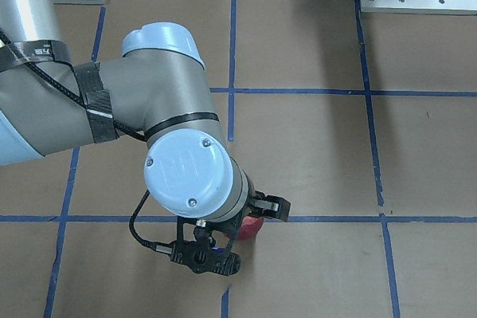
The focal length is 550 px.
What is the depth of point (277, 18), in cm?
105.6
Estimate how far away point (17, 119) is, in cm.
50.6
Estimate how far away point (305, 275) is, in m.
0.814
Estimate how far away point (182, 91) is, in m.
0.532
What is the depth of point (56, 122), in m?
0.513
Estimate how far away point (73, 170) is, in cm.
88.7
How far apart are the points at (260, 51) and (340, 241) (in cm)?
38.1
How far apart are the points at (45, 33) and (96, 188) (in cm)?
39.0
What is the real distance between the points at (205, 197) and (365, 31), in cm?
65.7
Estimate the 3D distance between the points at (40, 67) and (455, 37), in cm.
79.0
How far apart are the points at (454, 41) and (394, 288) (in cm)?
49.6
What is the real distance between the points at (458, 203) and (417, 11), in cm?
40.2
